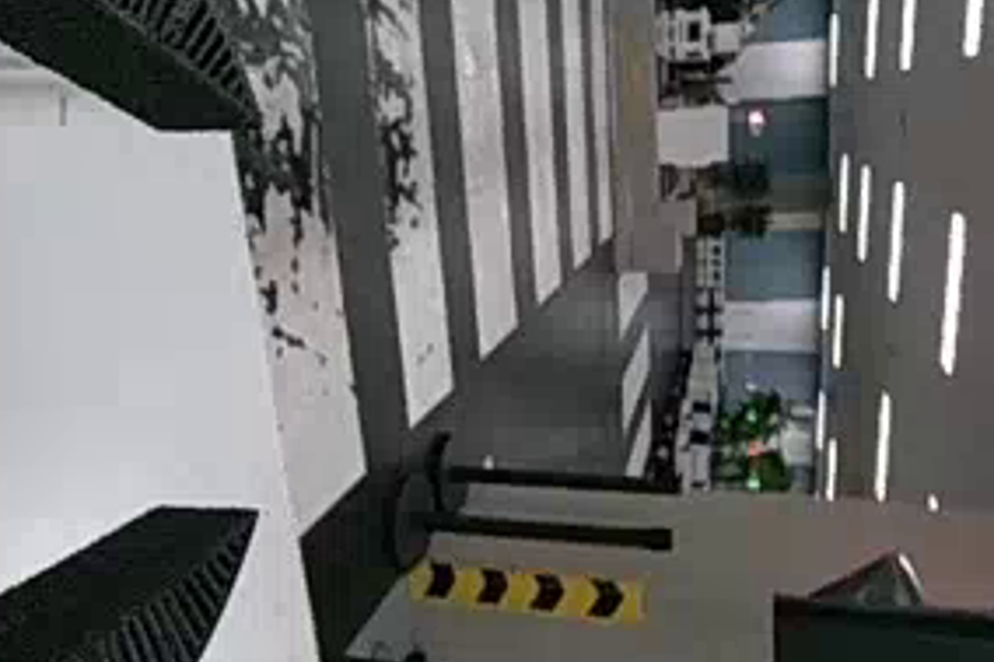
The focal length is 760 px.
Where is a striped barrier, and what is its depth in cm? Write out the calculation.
Position in the image: (600, 600)
Opposite edges: (410, 579), (643, 605)
Apparent size = √((643 - 410)² + (605 - 579)²) = 234 px
True size ≈ 79.2 cm
Depth = focal length × true size / apparent size = 760 × 79.2 / 234 = 257.2 cm
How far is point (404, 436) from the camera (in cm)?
257.2
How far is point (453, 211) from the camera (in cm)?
298.2
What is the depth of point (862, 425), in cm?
954.8
